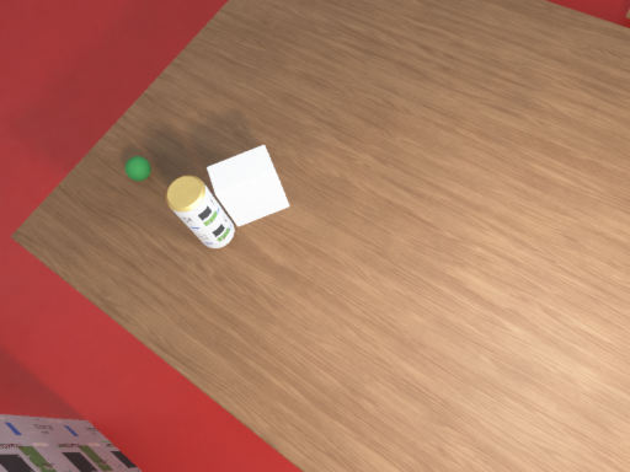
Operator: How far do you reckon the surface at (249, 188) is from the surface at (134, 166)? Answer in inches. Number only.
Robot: 8.9
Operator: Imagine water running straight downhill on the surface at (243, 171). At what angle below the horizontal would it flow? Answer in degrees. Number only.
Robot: 0
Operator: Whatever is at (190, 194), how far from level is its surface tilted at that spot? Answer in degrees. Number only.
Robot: 0
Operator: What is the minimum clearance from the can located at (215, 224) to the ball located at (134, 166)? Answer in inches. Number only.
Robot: 5.2
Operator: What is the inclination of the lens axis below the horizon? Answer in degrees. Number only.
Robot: 66
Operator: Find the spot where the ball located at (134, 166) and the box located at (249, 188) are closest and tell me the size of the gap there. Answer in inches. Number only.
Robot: 5.7
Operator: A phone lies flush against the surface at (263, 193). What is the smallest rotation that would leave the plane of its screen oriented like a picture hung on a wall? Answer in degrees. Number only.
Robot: 0
